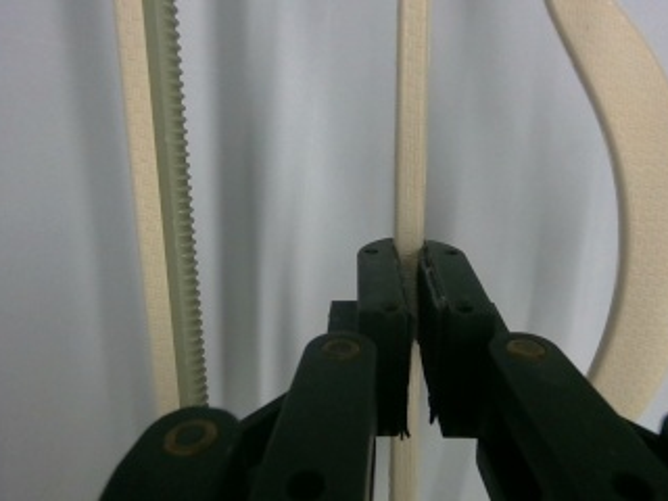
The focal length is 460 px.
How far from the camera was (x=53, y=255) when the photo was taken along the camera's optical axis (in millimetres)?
142

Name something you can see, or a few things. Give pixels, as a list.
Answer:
- hanger (648, 157)

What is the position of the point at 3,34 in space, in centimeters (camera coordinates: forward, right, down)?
(13.3, -9.2, -6.0)

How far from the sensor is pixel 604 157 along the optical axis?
167 millimetres

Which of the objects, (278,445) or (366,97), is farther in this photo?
(366,97)

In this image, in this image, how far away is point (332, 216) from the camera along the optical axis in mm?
153

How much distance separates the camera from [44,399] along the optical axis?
14.7 cm

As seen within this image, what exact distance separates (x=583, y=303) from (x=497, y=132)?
0.076 meters

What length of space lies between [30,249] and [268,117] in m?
0.081

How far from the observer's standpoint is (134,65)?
0.278 ft

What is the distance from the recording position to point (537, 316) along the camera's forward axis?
0.170 meters

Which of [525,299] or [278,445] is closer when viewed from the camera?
[278,445]

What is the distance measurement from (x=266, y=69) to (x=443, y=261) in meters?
0.092

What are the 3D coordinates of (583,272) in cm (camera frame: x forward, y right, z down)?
(17.1, 9.8, 0.9)

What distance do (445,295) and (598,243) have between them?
0.415 ft

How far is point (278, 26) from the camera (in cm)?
14.4

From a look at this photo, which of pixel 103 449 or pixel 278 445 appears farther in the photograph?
pixel 103 449

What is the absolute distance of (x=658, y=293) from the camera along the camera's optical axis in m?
0.081
